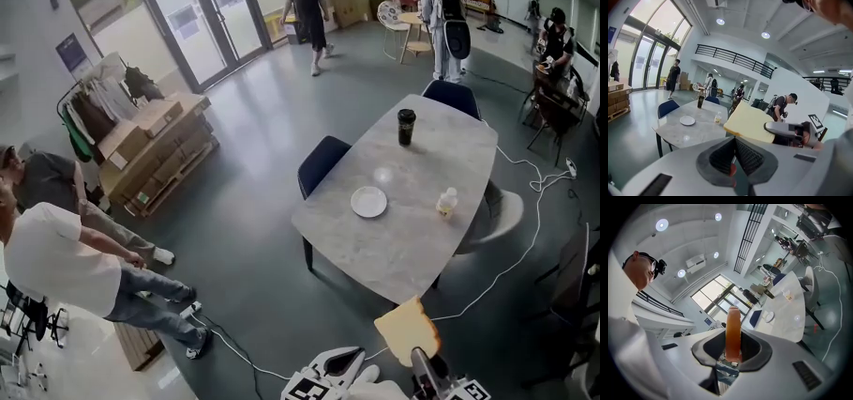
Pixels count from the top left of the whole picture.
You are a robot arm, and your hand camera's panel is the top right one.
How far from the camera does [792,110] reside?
6.637ft

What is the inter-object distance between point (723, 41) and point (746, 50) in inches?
71.96

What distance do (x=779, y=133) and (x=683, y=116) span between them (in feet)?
2.656

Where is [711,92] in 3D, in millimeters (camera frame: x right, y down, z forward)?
(-762, -223, 2600)

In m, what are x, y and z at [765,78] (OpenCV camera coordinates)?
(2.480, -1.373, 4.333)

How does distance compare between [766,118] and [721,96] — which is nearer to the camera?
[766,118]

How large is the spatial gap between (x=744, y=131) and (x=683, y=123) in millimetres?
614

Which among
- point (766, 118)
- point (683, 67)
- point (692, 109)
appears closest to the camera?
point (766, 118)

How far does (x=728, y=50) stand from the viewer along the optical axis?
167.67 inches

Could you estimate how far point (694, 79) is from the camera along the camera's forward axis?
5.333 meters

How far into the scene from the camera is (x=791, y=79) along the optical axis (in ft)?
8.043

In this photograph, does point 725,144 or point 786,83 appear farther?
point 786,83

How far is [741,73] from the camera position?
439.2 cm

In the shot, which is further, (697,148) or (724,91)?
(724,91)

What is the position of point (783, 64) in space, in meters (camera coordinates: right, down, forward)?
(4.301, -2.834, 4.273)

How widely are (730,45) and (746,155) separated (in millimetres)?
5634

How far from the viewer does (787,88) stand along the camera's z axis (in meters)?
2.604

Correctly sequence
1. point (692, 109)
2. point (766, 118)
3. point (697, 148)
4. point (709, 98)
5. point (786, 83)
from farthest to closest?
1. point (786, 83)
2. point (709, 98)
3. point (692, 109)
4. point (766, 118)
5. point (697, 148)

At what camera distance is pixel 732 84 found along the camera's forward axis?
21.671 feet

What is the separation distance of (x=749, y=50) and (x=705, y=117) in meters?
5.231

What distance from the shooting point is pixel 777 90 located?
3.287 m

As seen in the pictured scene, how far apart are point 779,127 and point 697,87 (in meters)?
3.961

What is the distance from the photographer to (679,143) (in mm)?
331
